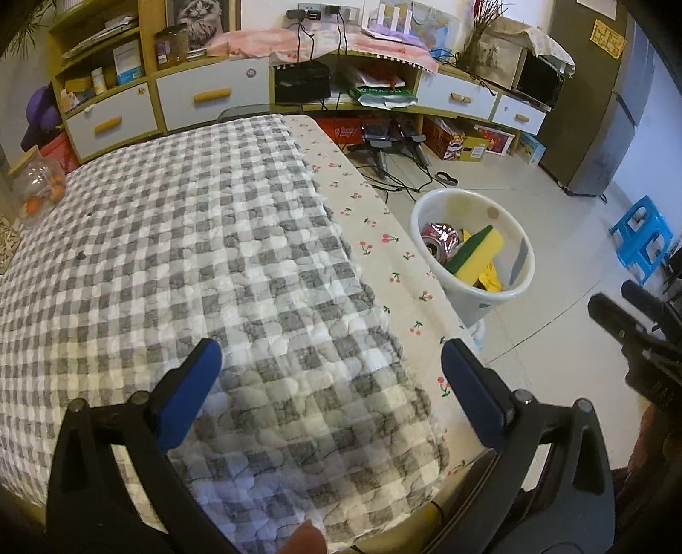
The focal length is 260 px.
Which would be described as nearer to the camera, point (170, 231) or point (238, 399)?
point (238, 399)

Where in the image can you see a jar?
[41, 188]

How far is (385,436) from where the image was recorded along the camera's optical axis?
0.485 feet

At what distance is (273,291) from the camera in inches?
8.38

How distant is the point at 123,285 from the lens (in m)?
0.20

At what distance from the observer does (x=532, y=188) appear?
100.4 cm

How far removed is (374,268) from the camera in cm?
24.3

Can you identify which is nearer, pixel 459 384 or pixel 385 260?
pixel 459 384

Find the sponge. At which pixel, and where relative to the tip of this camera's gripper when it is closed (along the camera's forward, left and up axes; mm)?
[478, 254], offset (128, -164, 50)

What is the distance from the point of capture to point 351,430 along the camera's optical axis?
151mm

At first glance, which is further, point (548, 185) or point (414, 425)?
point (548, 185)

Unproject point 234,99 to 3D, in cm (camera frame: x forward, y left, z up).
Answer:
(65.3, 29.8, 52.5)

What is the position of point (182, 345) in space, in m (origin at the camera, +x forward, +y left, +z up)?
(0.177, 0.116, -0.061)

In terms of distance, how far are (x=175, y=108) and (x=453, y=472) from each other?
98.7 centimetres

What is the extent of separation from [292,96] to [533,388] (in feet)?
3.60

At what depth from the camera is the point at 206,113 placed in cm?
65.7

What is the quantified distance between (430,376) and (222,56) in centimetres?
88.7

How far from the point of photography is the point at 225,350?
0.585 ft

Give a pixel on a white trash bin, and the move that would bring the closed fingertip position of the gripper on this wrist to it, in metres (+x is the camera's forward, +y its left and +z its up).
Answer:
(521,287), offset (0.116, -0.223, 0.013)

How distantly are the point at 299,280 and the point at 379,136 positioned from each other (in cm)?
78.6

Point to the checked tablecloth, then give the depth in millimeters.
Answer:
(171,256), 227 millimeters
